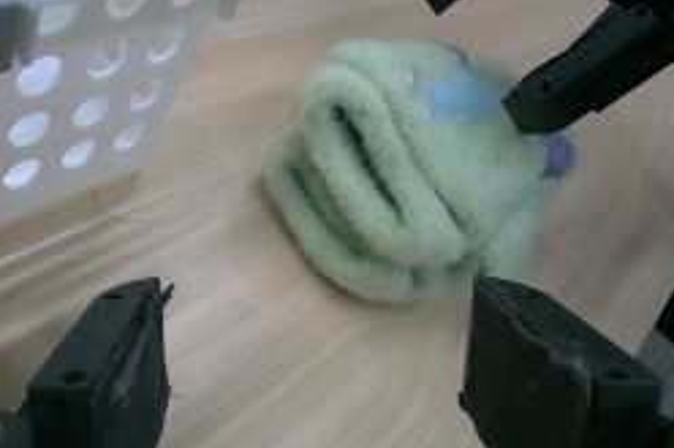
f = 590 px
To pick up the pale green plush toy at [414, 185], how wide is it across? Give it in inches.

Approximately 3.4 in.

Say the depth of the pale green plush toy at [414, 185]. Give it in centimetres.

About 15.9 cm.

